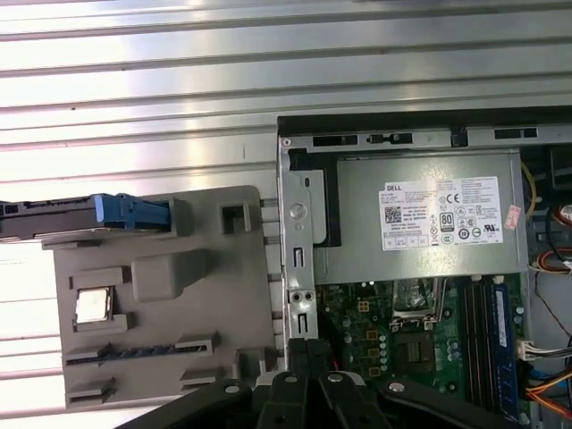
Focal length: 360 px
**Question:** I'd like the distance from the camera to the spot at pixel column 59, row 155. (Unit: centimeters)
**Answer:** ~37.7 cm

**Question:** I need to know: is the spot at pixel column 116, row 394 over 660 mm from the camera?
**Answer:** No

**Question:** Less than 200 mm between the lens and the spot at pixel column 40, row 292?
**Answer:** No

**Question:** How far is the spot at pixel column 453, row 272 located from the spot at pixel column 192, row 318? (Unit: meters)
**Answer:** ~0.256 m

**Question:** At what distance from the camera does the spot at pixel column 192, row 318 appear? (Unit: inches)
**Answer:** ~14.4 in

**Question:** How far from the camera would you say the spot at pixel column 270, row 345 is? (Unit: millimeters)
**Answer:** ~367 mm

